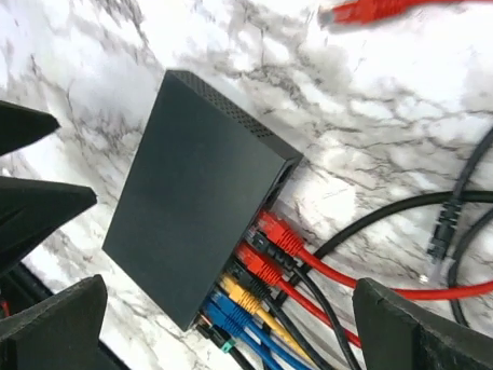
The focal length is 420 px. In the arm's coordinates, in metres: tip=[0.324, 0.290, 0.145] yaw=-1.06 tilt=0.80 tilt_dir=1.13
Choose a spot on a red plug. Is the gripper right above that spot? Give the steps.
Red plug: pixel (269, 272)
Spot straight below the gripper: (346, 219)
Offset right in the picture ≈ -0.045 m
Offset up in the picture ≈ -0.038 m
Picture right, in the arm's axes = (cos(yaw), sin(yaw)) = (cos(-1.06), sin(-1.06)) = (0.489, -0.872)
Picture up, in the arm's axes = (-sin(yaw), cos(yaw)) = (0.872, 0.489)
Move = offset right * picture right + offset up * picture up = -0.045 * (0.489, -0.872) + (-0.038) * (0.872, 0.489) = (-0.055, 0.021) m
Goal = tip + move = (0.324, 0.290) + (-0.055, 0.021) = (0.269, 0.311) m
Length of the move = sqrt((-0.055)^2 + 0.021^2) = 0.059 m
Lined up (within 0.02 m)? 0.059 >= 0.02, so no
